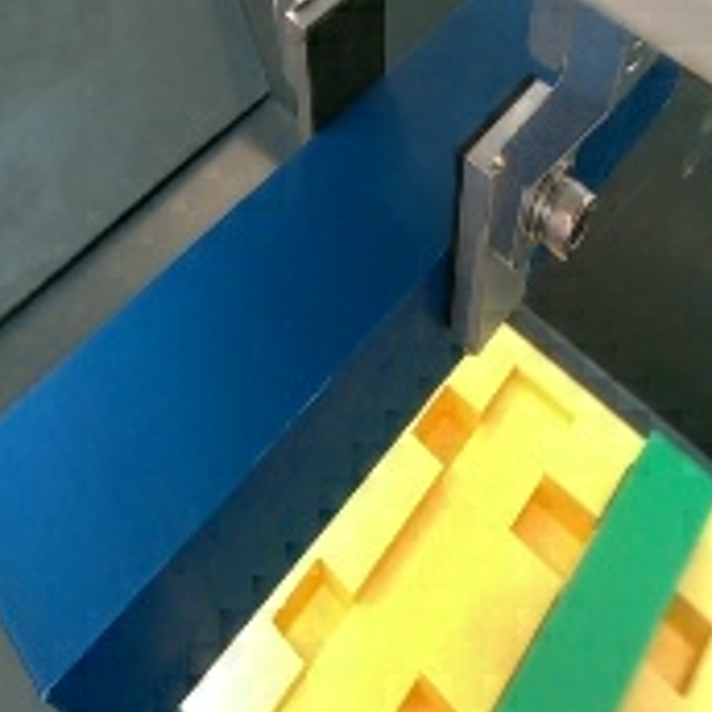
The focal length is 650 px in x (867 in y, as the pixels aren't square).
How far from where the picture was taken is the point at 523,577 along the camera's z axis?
306 millimetres

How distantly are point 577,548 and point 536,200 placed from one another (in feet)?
0.835

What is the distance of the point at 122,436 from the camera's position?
0.112 meters

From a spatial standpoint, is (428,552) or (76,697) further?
(428,552)

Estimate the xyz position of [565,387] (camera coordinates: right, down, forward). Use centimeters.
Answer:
(11.6, 1.3, 35.4)

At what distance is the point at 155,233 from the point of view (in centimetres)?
48.9

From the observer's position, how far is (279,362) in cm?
11.7

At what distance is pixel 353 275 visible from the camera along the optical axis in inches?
4.99

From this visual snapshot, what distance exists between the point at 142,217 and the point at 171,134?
0.057 meters

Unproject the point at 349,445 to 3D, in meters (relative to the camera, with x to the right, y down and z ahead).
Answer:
(-0.001, 0.014, 0.131)

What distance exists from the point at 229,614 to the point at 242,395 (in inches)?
1.30

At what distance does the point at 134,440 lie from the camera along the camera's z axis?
0.365 ft

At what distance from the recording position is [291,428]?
0.367 feet

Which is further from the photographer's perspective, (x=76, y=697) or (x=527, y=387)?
(x=527, y=387)

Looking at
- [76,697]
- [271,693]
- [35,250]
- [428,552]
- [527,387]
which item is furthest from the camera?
[35,250]

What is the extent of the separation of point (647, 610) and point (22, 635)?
250mm

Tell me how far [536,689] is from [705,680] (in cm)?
8.9

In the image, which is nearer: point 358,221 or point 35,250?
point 358,221

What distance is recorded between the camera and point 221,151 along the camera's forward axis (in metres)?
0.529

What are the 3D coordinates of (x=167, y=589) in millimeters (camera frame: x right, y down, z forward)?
(-30, 28, 104)

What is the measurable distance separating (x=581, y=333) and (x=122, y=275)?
32.1 centimetres

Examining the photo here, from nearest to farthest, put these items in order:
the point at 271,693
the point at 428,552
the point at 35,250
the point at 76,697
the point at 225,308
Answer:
1. the point at 76,697
2. the point at 225,308
3. the point at 271,693
4. the point at 428,552
5. the point at 35,250

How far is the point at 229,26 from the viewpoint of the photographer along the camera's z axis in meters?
0.537
